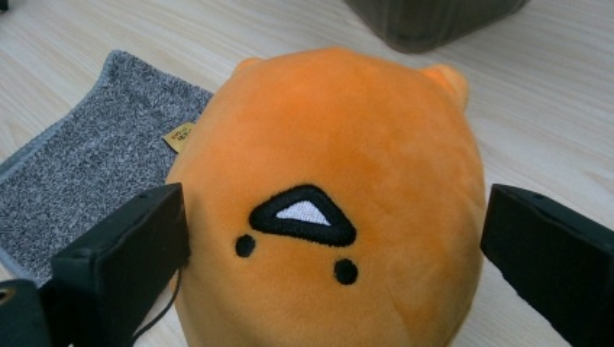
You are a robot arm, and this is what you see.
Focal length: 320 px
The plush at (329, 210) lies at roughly 3 inches from the camera.
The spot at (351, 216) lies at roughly 3 inches from the camera.
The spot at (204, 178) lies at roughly 3 inches from the camera.
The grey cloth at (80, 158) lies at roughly 8 inches from the camera.
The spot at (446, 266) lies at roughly 3 inches from the camera.
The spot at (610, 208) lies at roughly 7 inches from the camera.
